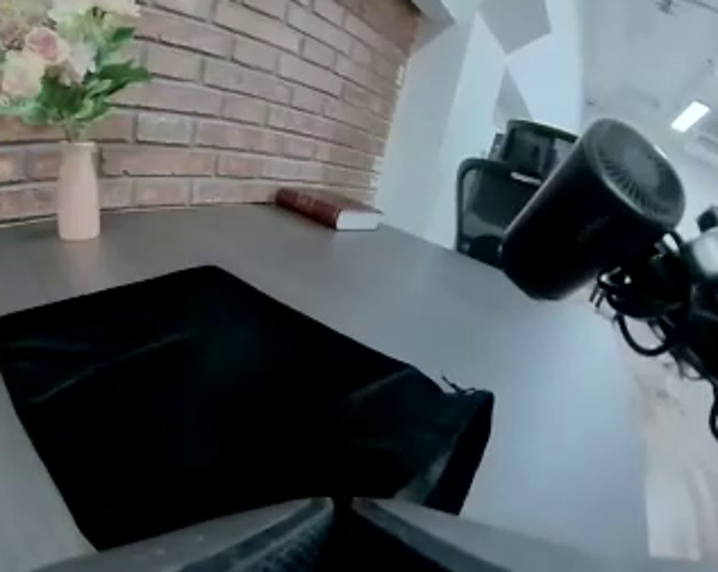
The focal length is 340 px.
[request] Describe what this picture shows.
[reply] A gripper's view of a table with a black cloth, a vase of flowers and a reddish-brown book beside a brick wall, with a black cylindrical device held by a robot arm on the right and chairs behind.
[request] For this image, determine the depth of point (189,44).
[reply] 0.53 m
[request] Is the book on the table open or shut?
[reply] Shut
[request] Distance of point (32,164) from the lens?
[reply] 0.39 m
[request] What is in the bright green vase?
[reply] The vase is pink, not green; it holds flowers.
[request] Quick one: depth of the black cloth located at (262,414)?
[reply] 0.21 m
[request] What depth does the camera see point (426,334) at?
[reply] 0.38 m
